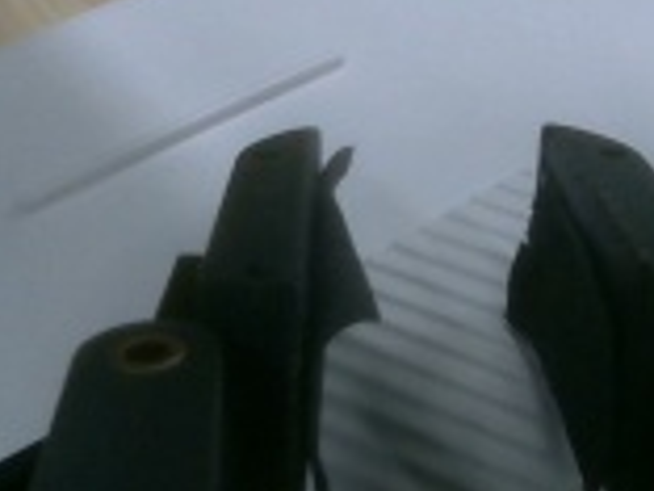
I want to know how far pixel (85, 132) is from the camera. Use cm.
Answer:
14.0 cm
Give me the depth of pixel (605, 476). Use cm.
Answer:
7.5 cm
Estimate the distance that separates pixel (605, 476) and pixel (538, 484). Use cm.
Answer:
0.8 cm
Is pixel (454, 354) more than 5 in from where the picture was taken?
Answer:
no
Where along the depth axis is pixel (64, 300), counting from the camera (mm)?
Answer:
121 mm
